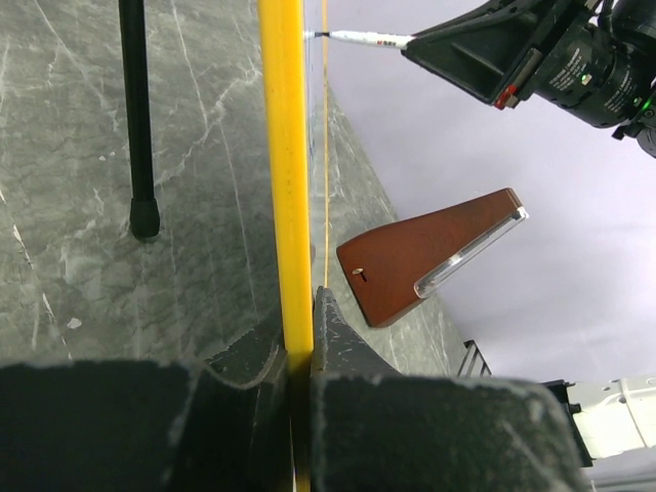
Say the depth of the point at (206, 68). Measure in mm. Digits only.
435
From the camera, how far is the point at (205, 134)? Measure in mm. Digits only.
381
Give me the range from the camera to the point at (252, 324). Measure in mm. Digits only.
320
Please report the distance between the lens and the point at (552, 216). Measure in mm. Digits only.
651
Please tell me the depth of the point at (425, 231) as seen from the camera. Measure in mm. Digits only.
431
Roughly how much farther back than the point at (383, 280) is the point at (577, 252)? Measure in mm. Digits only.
192
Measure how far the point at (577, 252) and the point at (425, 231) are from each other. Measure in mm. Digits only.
367
